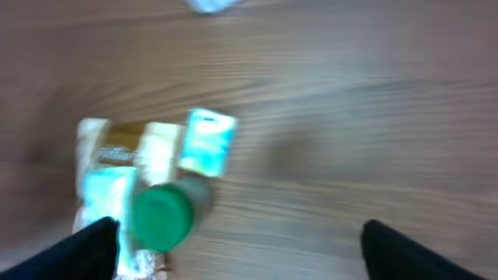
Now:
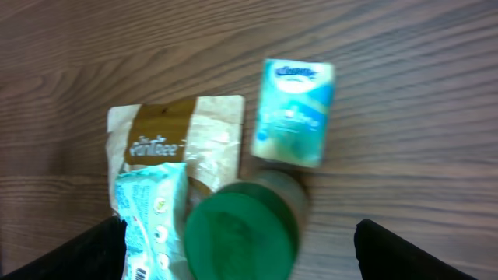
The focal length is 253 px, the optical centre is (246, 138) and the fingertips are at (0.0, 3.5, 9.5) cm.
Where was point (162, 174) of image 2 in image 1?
[119, 174]
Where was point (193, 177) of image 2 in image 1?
[140, 177]
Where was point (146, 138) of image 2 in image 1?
[110, 146]
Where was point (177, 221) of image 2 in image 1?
[127, 204]
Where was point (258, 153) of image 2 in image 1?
[181, 165]
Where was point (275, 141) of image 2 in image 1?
[192, 159]
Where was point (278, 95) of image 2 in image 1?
[196, 132]
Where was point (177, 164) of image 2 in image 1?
[130, 168]
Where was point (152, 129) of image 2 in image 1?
[114, 140]
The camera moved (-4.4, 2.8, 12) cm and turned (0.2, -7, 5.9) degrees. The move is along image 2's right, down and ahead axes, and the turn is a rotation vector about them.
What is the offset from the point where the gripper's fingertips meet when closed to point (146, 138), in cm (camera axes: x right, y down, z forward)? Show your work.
In image 1: (110, 146)
Lens distortion: small
Corrected for the turn = (110, 146) rotated by (-0.2, 7, -5.9) degrees = (149, 158)
Disparity in y = 158 - 138 = 20 px
Pixels from centre = 158 - 138 = 20 px
Depth = (focal length · move down - pixels from centre · move ahead) / disparity = (253 · 2.8 - 20 · 12) / 20 = (708.4 - 240) / 20 = 468.4 / 20 = 23.4 cm
Right of the camera = (x - centre x) · depth / focal length = (146 - 246) · 23.4 / 253 = -9.2 cm
Down from the camera = (y - centre y) · depth / focal length = (138 - 138) · 23.4 / 253 = 0.0 cm
Offset = (right, down, depth) - fingertips = (-9.2, 0.0, 23.4) - (0.0, 3.5, 9.5) = (-9.2, -3.5, 13.9) cm
Would the fingertips close on that exact spot? no
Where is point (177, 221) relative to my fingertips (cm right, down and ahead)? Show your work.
In image 1: (127, 204)
Lens distortion: small
Corrected for the turn = (127, 204) rotated by (-0.2, 7, -5.9) degrees = (170, 212)
Disparity in y = 212 - 221 = -9 px, too small to triangulate
Depth by eye ≈ 17.8 cm
Right of the camera = (x - centre x) · depth / focal length = (177 - 246) · 17.8 / 253 = -4.9 cm
Down from the camera = (y - centre y) · depth / focal length = (221 - 138) · 17.8 / 253 = 5.8 cm
Offset = (right, down, depth) - fingertips = (-4.9, 5.8, 17.8) - (0.0, 3.5, 9.5) = (-4.9, 2.3, 8.3) cm
Would the fingertips close on that exact spot? no
